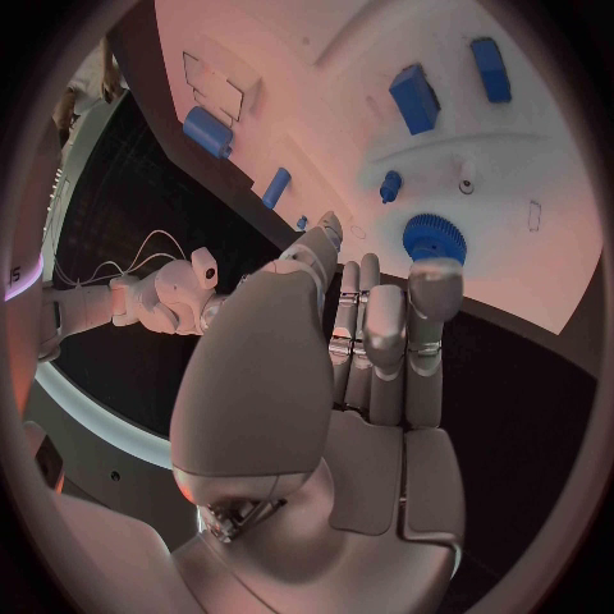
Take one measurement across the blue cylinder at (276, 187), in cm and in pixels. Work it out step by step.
Real size ≈ 4.0 cm
Edges: (266, 205), (287, 170)
Size in the image = √((287 − 266)² + (205 − 170)²) = 41 px
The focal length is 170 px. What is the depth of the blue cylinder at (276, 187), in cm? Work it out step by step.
Depth = focal length × real size ÷ size in the image = 170 × 4.0 ÷ 41 = 16.6 cm
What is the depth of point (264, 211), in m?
0.354
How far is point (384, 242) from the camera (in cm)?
20.0
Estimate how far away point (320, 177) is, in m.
0.161
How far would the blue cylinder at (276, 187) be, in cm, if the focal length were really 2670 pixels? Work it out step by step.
Depth = focal length × real size ÷ size in the image = 2670 × 4.0 ÷ 41 = 260.5 cm
